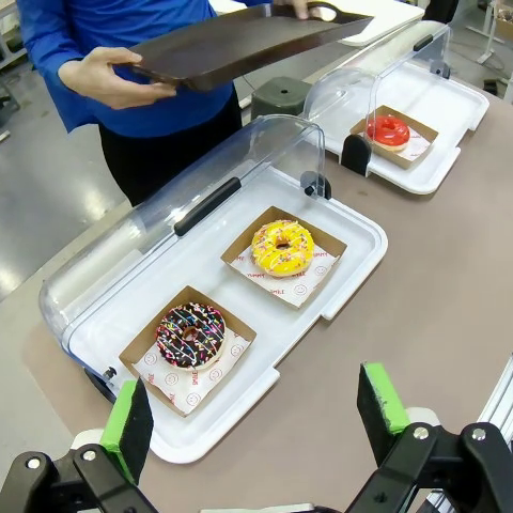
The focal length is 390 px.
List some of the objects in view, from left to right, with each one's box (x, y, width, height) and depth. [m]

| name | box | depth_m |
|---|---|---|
| clear plastic cover | [40, 115, 286, 259] | 0.477 |
| white plastic tray | [65, 168, 322, 296] | 0.549 |
| cardboard box | [120, 285, 136, 131] | 0.518 |
| chocolate sprinkle donut | [156, 302, 70, 67] | 0.495 |
| cardboard box | [221, 206, 125, 102] | 0.569 |
| yellow donut | [251, 220, 63, 57] | 0.575 |
| gray stool | [251, 77, 60, 43] | 1.763 |
| clear plastic cover | [304, 21, 146, 133] | 0.593 |
| white plastic tray | [310, 63, 179, 132] | 0.766 |
| cardboard box | [351, 105, 87, 64] | 0.700 |
| red donut | [367, 115, 43, 37] | 0.686 |

